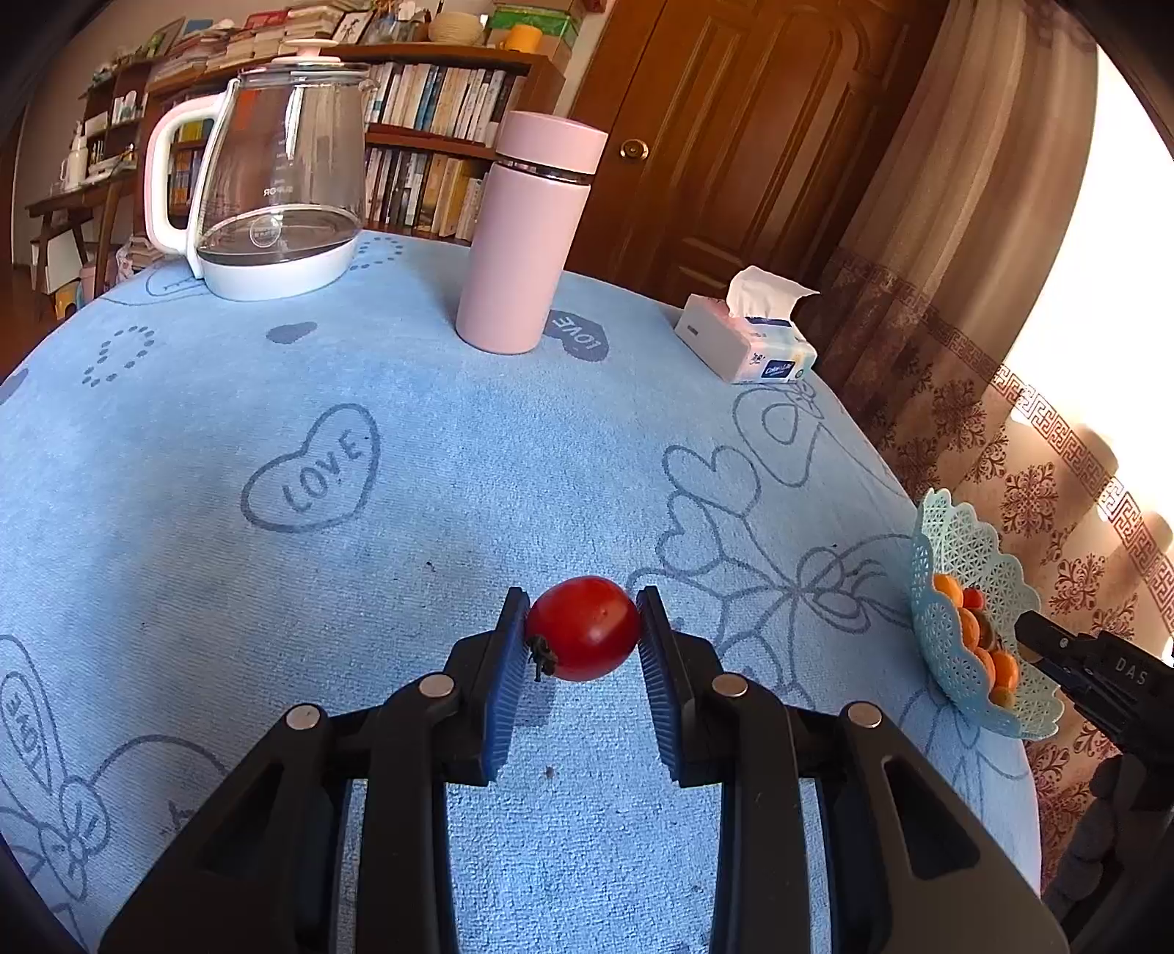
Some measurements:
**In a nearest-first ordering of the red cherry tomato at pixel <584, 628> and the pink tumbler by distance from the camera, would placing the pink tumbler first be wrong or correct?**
Wrong.

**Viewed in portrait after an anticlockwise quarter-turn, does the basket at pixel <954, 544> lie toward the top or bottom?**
Top.

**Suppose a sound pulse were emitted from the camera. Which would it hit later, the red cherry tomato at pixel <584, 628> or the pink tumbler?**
The pink tumbler.

